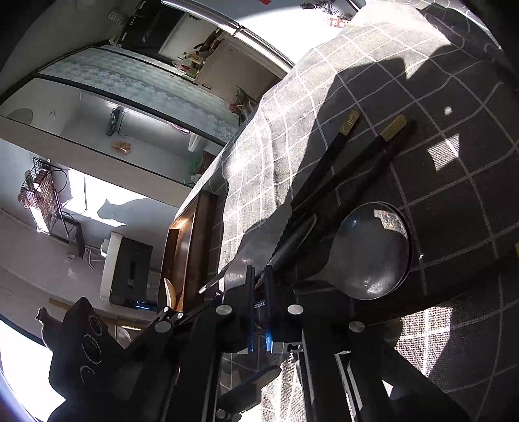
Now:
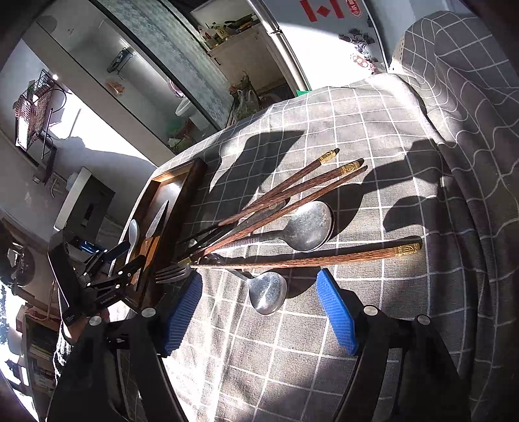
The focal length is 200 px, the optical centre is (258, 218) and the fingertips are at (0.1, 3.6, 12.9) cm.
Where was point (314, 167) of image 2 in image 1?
[338, 147]
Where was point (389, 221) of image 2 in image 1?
[493, 195]
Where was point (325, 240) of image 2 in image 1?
[405, 274]
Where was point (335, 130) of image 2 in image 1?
[347, 87]
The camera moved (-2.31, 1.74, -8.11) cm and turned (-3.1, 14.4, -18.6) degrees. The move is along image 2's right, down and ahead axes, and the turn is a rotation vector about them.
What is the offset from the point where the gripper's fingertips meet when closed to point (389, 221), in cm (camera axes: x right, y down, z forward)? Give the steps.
Match in image 1: (493, 195)
Lens distortion: too large to triangulate
Depth by eye ≈ 14.8 cm
Right of the camera ≈ 11.5 cm
Down from the camera ≈ 0.2 cm
From the fingertips = (right, down, depth) - fingertips = (11.5, 0.2, 14.8) - (0.1, 3.6, 12.9) = (11.4, -3.4, 1.9) cm
Between the fingers? no
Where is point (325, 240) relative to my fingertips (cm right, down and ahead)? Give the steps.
Match in image 1: (405, 274)
Lens distortion: too large to triangulate
Depth by eye ≈ 16.2 cm
Right of the camera ≈ 5.6 cm
Down from the camera ≈ 1.8 cm
From the fingertips = (right, down, depth) - fingertips = (5.6, 1.8, 16.2) - (0.1, 3.6, 12.9) = (5.5, -1.8, 3.3) cm
Between the fingers? no
